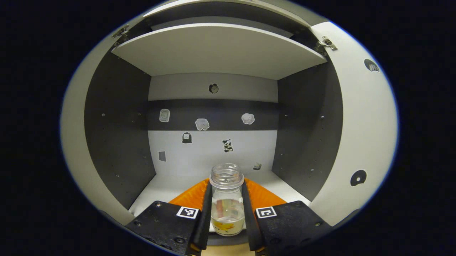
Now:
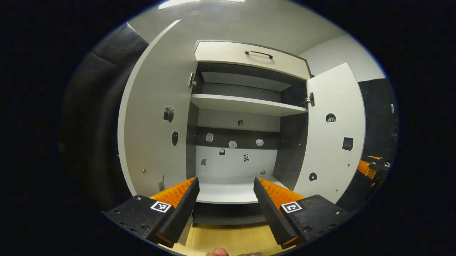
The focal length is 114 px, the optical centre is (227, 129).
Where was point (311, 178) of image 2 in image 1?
[355, 181]
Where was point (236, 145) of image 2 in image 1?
[208, 125]
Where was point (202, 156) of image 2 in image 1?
[159, 148]
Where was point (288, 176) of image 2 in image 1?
[300, 173]
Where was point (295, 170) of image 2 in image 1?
[316, 164]
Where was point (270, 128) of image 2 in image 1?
[262, 97]
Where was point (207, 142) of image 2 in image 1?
[161, 123]
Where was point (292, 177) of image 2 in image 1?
[310, 176]
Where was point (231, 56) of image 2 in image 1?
out of view
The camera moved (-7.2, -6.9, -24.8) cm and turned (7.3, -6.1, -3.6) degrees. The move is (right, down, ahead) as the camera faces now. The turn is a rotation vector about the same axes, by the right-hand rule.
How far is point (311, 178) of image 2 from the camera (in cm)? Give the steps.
Same point in image 1: (355, 181)
Lens distortion: too large to triangulate
Depth ≈ 28.7 cm
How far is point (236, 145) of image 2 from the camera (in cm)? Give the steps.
Same point in image 1: (208, 125)
Lens distortion: small
With the camera's turn undone = (208, 125) rotated by (-7.3, 6.1, 3.6) degrees = (220, 139)
Parallax in x = 220 - 236 = -16 px
Pixels from centre = 220 - 227 = -7 px
Depth = (focal length · move right - pixels from centre · move ahead) / parallax = (114 · (-7.2) - (-7) · (-24.8)) / (-16) = (-820.8 - 173.6) / (-16) = -994.4 / (-16) = 62.1 cm
